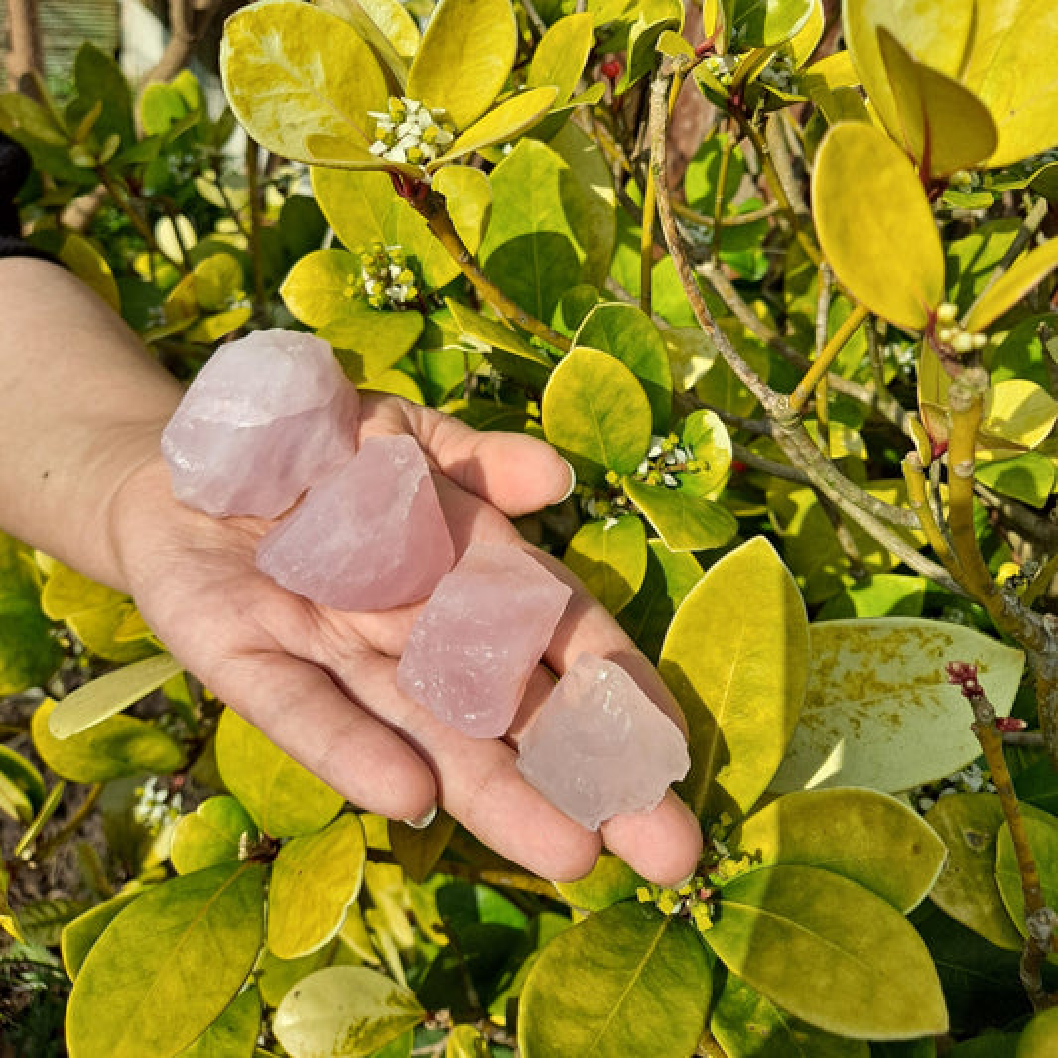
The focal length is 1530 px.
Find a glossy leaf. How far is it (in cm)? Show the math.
Pixel: (737, 675)
Endpoints: (717, 816), (753, 538)
Span in the image = sqrt((753 - 717)**2 + (816 - 538)**2) = 280 px
True span ~ 7.2 cm
Distance from the camera = focal length * true span / span in the image = 1530 * 7.2 / 280 = 39.3 cm
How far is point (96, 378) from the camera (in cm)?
56.3
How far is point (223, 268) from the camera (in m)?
0.553
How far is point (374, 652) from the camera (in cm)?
46.2
